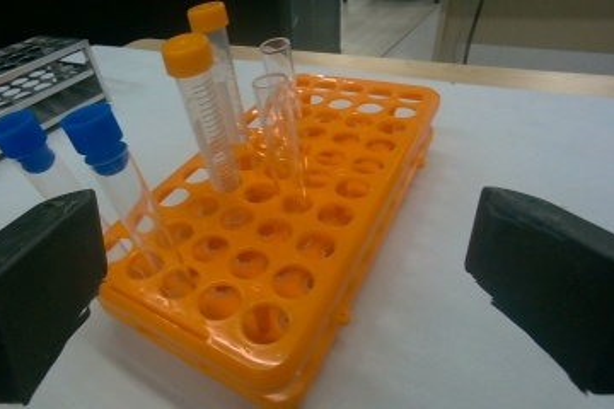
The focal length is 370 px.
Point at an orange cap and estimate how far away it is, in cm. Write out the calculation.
Location: (188, 57)
Endpoints: (163, 61), (210, 49)
Size in pixels = √((210 - 163)² + (61 - 49)²) = 49 px
Physical size ≈ 2.0 cm
Distance from the camera = focal length · physical size / size in pixels = 370 · 2.0 / 49 = 15.1 cm
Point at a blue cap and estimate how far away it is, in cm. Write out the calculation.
Location: (16, 133)
Endpoints: (5, 117), (41, 170)
Size in pixels = √((41 - 5)² + (170 - 117)²) = 64 px
Physical size ≈ 2.2 cm
Distance from the camera = focal length · physical size / size in pixels = 370 · 2.2 / 64 = 12.7 cm
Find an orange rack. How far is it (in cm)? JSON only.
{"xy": [248, 316], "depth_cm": 14.9}
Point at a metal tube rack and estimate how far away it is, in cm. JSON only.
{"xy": [40, 75], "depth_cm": 40.2}
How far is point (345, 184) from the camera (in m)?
0.203
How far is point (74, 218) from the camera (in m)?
0.074
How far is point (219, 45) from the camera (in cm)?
20.9
